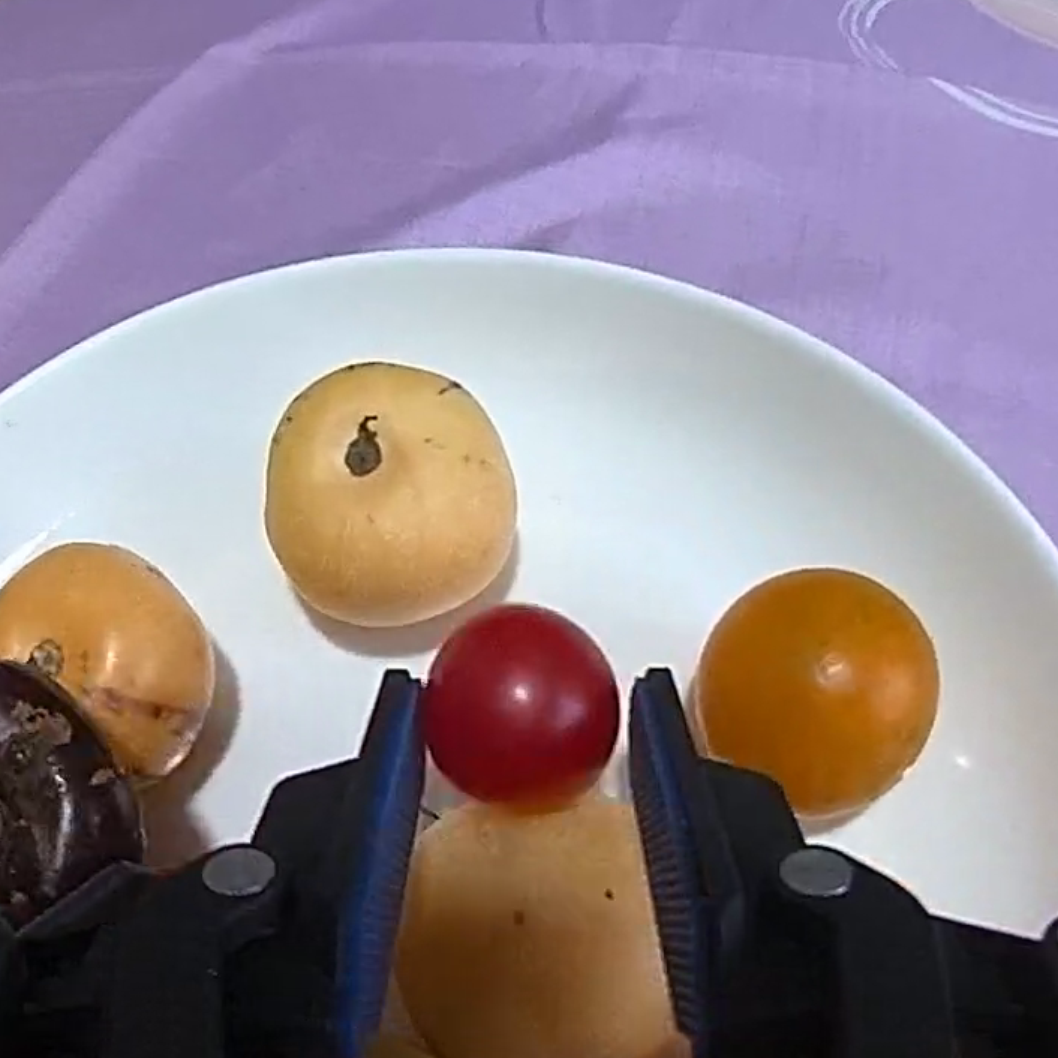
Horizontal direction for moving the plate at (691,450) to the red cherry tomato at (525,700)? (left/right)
left
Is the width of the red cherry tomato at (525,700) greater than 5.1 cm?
No.
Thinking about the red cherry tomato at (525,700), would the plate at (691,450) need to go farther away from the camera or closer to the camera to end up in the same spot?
closer
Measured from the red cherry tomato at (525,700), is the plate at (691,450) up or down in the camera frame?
up
